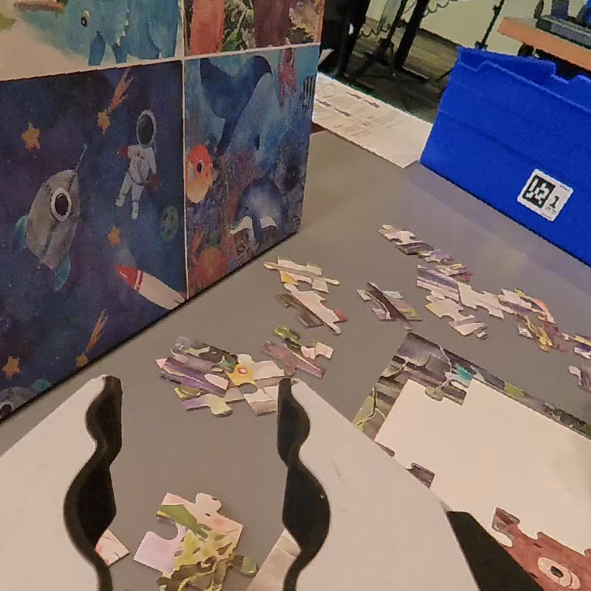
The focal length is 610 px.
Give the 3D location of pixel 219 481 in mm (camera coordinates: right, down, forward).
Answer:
(-30, 75, 230)

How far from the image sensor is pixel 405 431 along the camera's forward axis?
302 mm

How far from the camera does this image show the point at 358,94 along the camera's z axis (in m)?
0.874

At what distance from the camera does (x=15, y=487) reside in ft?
0.290

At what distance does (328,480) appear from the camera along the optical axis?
9.8 cm

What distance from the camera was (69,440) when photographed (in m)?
0.102

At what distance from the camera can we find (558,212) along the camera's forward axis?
2.050ft

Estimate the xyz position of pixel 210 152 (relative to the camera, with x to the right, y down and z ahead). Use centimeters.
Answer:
(-4.5, -6.6, 32.8)

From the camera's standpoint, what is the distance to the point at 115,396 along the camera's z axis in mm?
125

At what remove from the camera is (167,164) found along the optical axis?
0.963 ft

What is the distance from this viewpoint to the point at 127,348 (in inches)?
11.06
